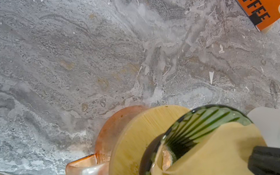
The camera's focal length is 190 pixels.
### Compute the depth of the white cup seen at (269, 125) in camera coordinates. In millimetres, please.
262

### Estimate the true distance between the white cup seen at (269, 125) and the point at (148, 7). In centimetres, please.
23.3

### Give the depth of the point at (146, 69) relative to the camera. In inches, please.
10.5

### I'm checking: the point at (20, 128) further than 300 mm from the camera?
no

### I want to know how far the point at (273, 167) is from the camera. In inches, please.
4.0

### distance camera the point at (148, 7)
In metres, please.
0.280

